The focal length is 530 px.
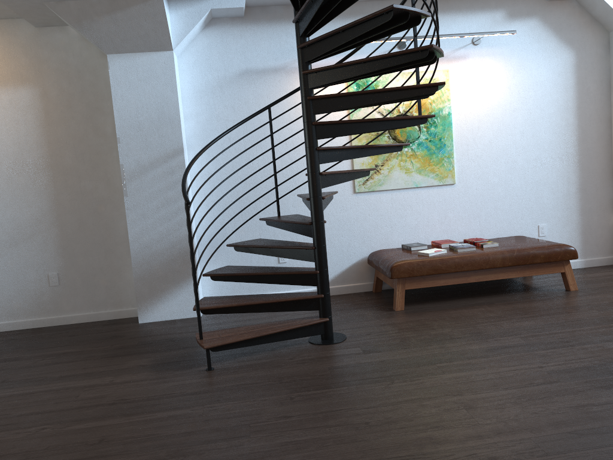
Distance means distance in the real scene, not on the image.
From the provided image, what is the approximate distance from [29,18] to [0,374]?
122 inches

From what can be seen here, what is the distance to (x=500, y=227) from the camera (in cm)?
580

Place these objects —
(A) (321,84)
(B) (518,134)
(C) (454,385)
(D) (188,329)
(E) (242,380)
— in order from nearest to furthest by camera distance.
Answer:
(C) (454,385), (E) (242,380), (A) (321,84), (D) (188,329), (B) (518,134)

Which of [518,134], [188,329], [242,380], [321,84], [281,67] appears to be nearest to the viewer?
[242,380]

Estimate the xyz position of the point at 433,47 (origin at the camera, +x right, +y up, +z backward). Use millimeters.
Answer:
(813, 1164, -3391)

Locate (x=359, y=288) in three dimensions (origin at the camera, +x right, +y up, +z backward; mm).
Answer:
(565, -623, -5665)

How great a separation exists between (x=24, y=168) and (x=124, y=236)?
1.14 meters

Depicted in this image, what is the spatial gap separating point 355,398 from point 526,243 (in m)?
2.94

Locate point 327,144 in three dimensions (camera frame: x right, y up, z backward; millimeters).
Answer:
(220, 889, -5494)

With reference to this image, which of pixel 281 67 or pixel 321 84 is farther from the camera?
pixel 281 67

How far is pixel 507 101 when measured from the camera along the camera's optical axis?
568 cm

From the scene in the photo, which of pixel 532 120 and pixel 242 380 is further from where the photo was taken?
pixel 532 120

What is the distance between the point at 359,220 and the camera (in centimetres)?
561

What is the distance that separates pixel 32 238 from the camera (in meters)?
5.24

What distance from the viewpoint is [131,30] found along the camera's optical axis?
474 centimetres

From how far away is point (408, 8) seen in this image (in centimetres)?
316

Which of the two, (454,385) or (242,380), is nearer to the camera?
(454,385)

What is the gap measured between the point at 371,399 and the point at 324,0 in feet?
8.17

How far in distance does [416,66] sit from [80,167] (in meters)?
3.40

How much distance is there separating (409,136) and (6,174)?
4.04 metres

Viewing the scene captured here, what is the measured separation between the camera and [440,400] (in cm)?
291

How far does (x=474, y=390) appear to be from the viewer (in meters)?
3.00

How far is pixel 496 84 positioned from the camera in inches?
222
